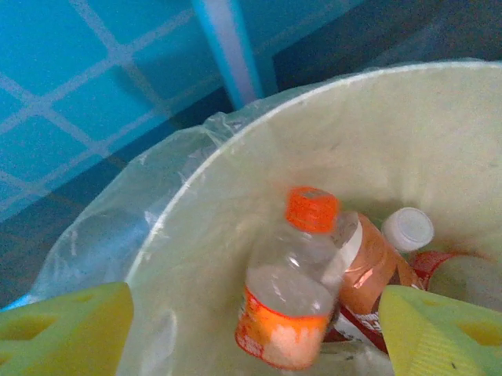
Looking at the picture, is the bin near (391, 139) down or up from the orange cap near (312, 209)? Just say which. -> Up.
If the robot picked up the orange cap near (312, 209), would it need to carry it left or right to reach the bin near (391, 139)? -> Right.
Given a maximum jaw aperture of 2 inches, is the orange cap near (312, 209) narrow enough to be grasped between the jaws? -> Yes.
